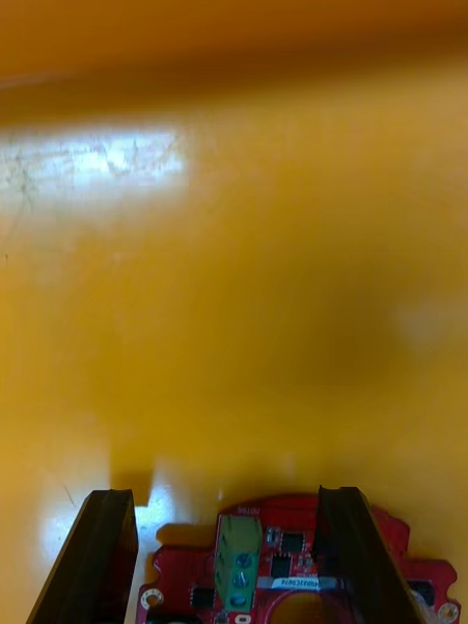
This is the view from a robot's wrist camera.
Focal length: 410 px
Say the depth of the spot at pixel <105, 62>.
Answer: ~8.6 centimetres.
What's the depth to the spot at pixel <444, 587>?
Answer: ~11.9 centimetres.
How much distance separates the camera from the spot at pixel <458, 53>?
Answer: ~8.9 centimetres.
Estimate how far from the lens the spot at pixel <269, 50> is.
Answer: ~8.7 centimetres.
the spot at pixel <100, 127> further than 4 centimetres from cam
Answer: Yes.
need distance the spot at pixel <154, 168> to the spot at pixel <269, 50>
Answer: ~3.6 centimetres.
